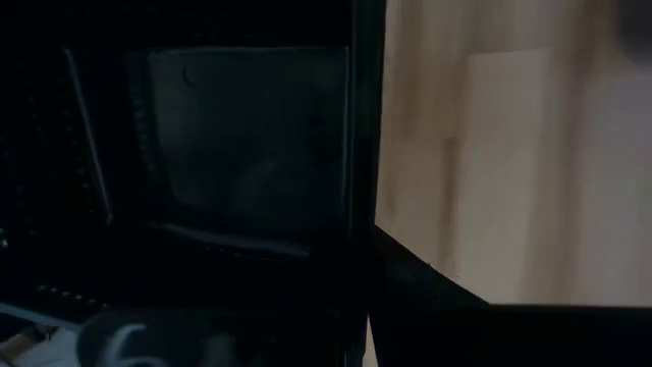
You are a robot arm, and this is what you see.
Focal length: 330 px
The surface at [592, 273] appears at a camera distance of 20.4 centimeters.
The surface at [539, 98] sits 18.9 centimeters from the camera.
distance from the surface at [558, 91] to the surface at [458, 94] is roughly 5.3 centimeters
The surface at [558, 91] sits 18.5 centimeters from the camera.
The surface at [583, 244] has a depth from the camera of 20.2 centimeters.
